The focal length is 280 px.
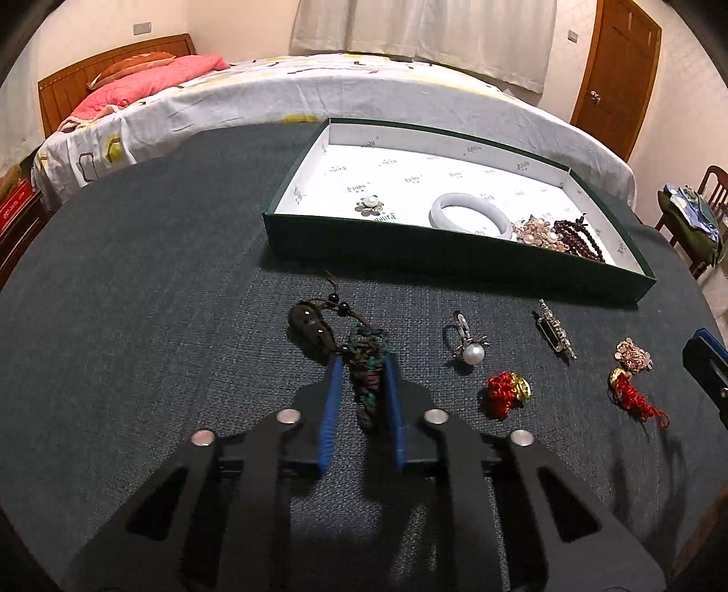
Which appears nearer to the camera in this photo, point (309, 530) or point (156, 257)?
point (309, 530)

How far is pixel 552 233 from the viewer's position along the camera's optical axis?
0.187 metres

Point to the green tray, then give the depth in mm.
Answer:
(446, 254), 158 mm

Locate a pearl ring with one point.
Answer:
(468,345)

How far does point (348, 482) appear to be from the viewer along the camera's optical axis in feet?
0.317

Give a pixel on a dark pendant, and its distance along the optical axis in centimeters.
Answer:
(309, 329), 13.4 centimeters

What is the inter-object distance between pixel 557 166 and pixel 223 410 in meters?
0.432

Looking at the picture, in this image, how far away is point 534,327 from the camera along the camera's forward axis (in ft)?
0.502

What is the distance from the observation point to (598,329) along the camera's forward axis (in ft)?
0.507

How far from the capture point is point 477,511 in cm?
4.3

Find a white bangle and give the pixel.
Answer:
(471,216)

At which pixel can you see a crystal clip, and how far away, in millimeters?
[554, 334], 144 millimeters

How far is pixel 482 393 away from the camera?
0.125 metres

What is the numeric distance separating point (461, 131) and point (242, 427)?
1.822ft

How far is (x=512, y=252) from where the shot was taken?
5.90 inches

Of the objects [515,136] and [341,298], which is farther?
[515,136]

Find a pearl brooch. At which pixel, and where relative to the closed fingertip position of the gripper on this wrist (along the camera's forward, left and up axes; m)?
(371, 205), offset (0.079, -0.006, 0.104)

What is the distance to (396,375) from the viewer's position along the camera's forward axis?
0.340ft

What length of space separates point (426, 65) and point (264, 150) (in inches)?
62.53

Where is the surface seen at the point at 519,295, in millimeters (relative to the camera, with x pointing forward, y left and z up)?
(169, -105, 0)

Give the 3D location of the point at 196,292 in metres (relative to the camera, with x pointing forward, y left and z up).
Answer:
(0.152, 0.103, 0.001)

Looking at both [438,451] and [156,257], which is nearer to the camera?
[438,451]

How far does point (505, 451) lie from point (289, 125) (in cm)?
47.9
